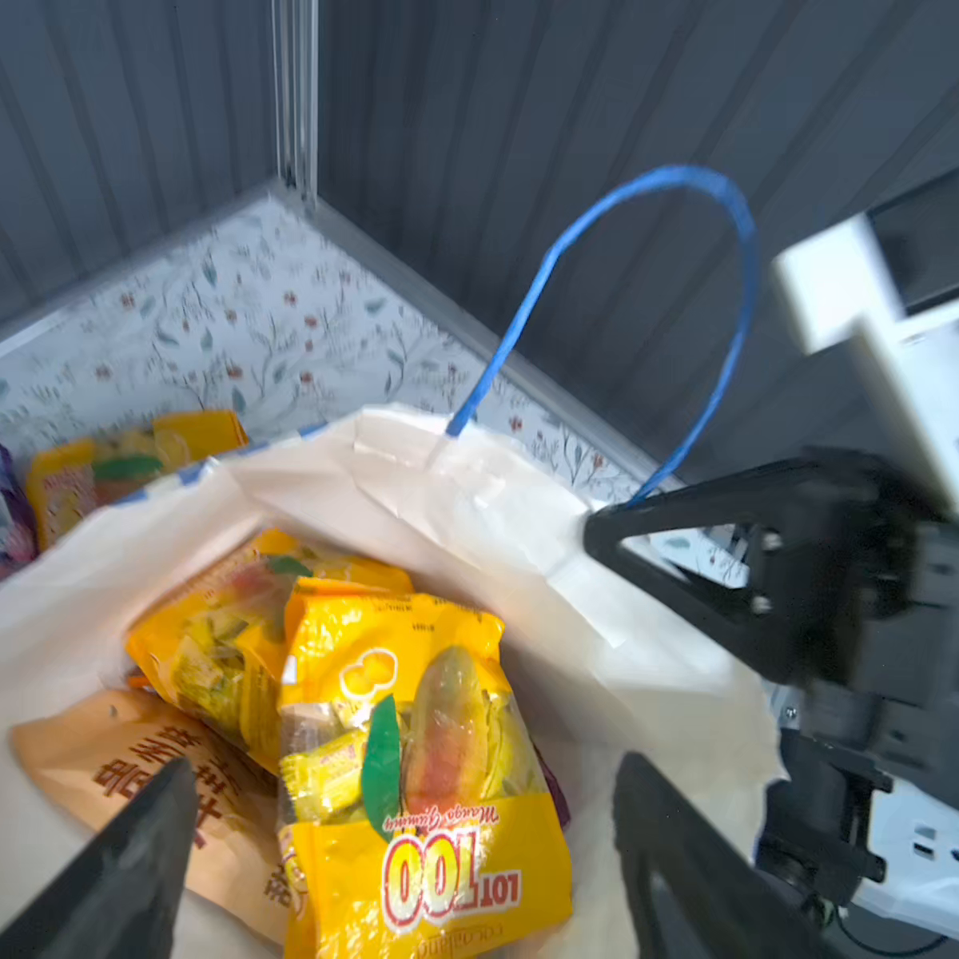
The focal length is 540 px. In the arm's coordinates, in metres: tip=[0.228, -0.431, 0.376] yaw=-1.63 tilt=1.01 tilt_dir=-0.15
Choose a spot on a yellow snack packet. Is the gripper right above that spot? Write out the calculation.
Yellow snack packet: at (415, 789)
Where the gripper would land: (342, 812)
Gap right in the picture ≈ 0.035 m
Gap up in the picture ≈ 0.009 m
Picture right, in the arm's axes = (cos(yaw), sin(yaw)) = (cos(-1.63), sin(-1.63)) = (-0.059, -0.998)
Picture up, in the arm's axes = (-sin(yaw), cos(yaw)) = (0.998, -0.059)
Move = gap right × picture right + gap up × picture up = 0.035 × (-0.059, -0.998) + 0.009 × (0.998, -0.059) = (0.007, -0.035) m
New position = tip + move = (0.228, -0.431) + (0.007, -0.035) = (0.235, -0.466) m
Distance to move = √(0.007² + (-0.035)²) = 0.036 m
Lined up (within 0.02 m)? 0.036 ≥ 0.02, so no
